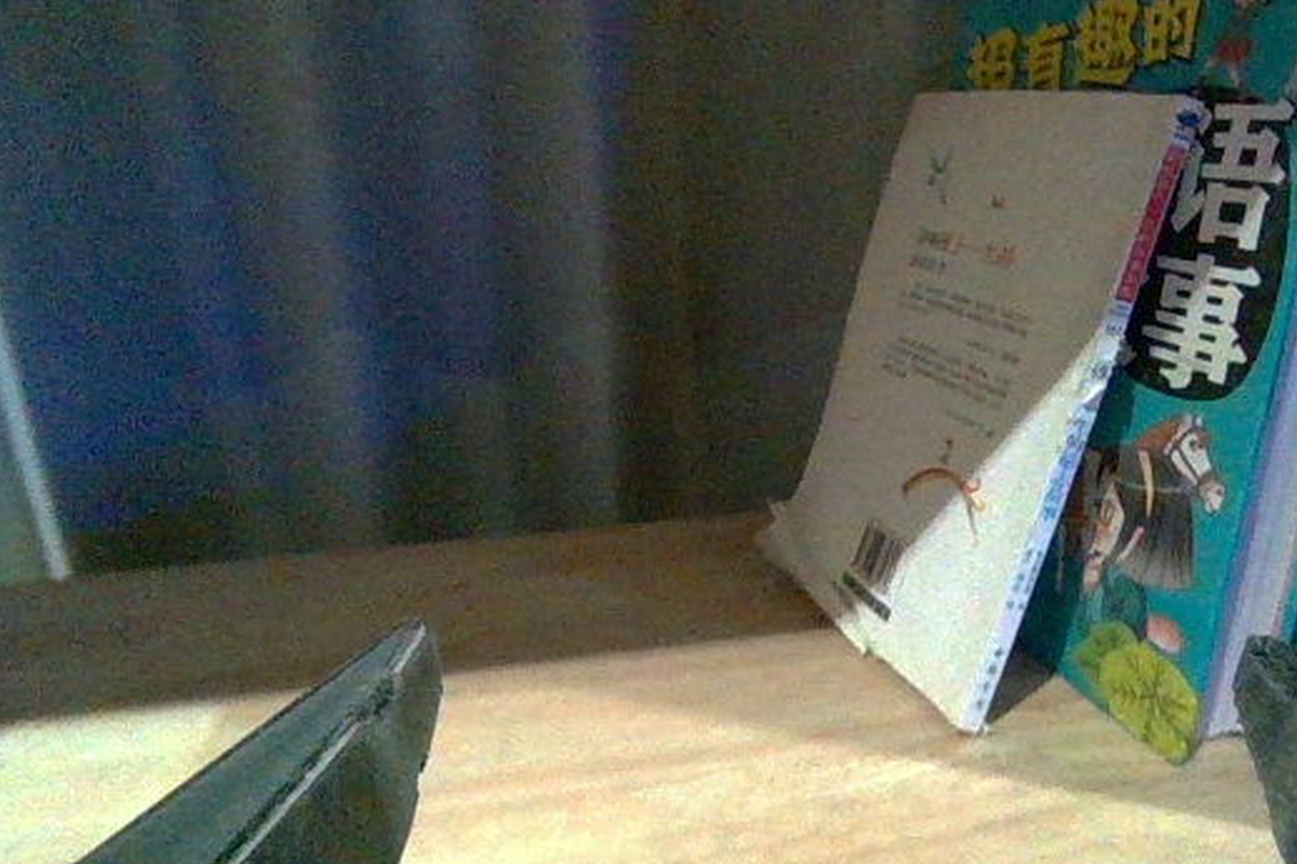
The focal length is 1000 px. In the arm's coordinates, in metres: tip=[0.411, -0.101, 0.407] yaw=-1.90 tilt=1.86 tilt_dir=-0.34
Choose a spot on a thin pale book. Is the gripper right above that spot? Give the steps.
Thin pale book: at (997, 416)
Going straight down, the gripper lands: below the image
Error right in the image ≈ 0.075 m
Error up in the image ≈ 0.227 m
Image right, in the arm's axes = (cos(yaw), sin(yaw)) = (cos(-1.90), sin(-1.90)) = (-0.323, -0.946)
Image up, in the arm's axes = (-sin(yaw), cos(yaw)) = (0.946, -0.323)
Move = error right · image right + error up · image up = 0.075 · (-0.323, -0.946) + 0.227 · (0.946, -0.323) = (0.191, -0.144) m
Goal = tip + move = (0.411, -0.101) + (0.191, -0.144) = (0.602, -0.245) m
Length of the move = √(0.191² + (-0.144)²) = 0.239 m
Lined up (within 0.02 m)? 0.239 ≥ 0.02, so no
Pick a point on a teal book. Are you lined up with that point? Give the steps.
Teal book: at (1223, 291)
Going straight down, the gripper lands: below the image
Error right in the image ≈ 0.125 m
Error up in the image ≈ 0.185 m
Image right, in the arm's axes = (cos(yaw), sin(yaw)) = (cos(-1.90), sin(-1.90)) = (-0.323, -0.946)
Image up, in the arm's axes = (-sin(yaw), cos(yaw)) = (0.946, -0.323)
Move = error right · image right + error up · image up = 0.125 · (-0.323, -0.946) + 0.185 · (0.946, -0.323) = (0.135, -0.178) m
Goal = tip + move = (0.411, -0.101) + (0.135, -0.178) = (0.546, -0.279) m
Length of the move = √(0.135² + (-0.178)²) = 0.223 m
Lined up (within 0.02 m)? 0.223 ≥ 0.02, so no
